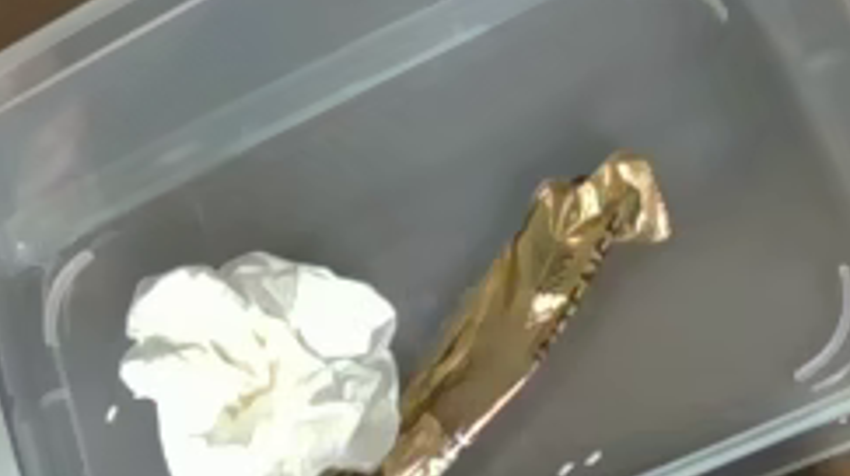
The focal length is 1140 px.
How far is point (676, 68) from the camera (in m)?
0.38
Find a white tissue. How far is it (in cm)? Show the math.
Position in the image: (260, 362)
Edge pixels: (161, 446), (389, 332)
Size in the image = √((389 − 161)² + (446 − 332)²) = 255 px
Actual size ≈ 8.1 cm
Distance = focal length × actual size / size in the image = 1140 × 8.1 / 255 = 36.2 cm
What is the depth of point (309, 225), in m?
0.41
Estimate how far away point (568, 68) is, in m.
0.39
